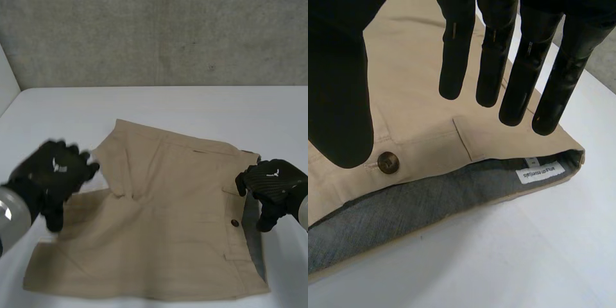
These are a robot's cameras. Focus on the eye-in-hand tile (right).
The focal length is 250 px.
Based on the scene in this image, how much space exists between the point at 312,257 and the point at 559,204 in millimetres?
231

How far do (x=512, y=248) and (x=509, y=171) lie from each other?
0.252 feet

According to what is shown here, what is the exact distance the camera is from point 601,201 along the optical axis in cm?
31.2

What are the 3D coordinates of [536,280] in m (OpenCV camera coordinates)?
(0.060, 0.103, 0.207)

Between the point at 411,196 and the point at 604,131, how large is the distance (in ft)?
1.309

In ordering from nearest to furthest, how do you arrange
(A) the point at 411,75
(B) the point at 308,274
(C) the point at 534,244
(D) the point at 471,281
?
(B) the point at 308,274 < (D) the point at 471,281 < (C) the point at 534,244 < (A) the point at 411,75

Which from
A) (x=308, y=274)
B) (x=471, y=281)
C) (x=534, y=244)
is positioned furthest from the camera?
(x=534, y=244)

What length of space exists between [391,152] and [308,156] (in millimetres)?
57

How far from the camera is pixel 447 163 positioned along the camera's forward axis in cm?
21.9

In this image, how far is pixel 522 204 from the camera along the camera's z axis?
0.810 feet

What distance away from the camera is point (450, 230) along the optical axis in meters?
0.197

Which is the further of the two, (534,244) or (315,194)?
(534,244)

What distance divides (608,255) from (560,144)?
12.3 cm

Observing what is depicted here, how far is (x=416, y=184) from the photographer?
7.93 inches

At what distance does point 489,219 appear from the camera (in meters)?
0.220

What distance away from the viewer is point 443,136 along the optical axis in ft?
0.761

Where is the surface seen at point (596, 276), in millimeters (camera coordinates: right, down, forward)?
(125, 115, 238)

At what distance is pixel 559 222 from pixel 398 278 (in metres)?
0.170

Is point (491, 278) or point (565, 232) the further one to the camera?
point (565, 232)

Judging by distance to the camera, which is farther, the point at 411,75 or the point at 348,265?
the point at 411,75

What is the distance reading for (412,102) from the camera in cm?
24.8

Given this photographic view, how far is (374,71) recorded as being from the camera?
0.255 metres

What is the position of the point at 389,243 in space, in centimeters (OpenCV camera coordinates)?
(-4.9, 6.0, 16.8)
